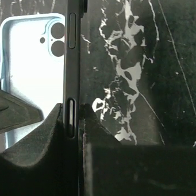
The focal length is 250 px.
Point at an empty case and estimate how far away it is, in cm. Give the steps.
Pixel: (32, 66)
Edge pixels: (31, 104), (32, 15)
Apparent size = √((32 − 31)² + (104 − 15)²) = 89 px
Actual size ≈ 9.0 cm
Depth = focal length × actual size / apparent size = 250 × 9.0 / 89 = 25.3 cm
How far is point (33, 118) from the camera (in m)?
0.252
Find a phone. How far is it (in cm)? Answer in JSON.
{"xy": [74, 26], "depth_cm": 11.6}
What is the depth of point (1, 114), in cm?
24.7
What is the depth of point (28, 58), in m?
0.254
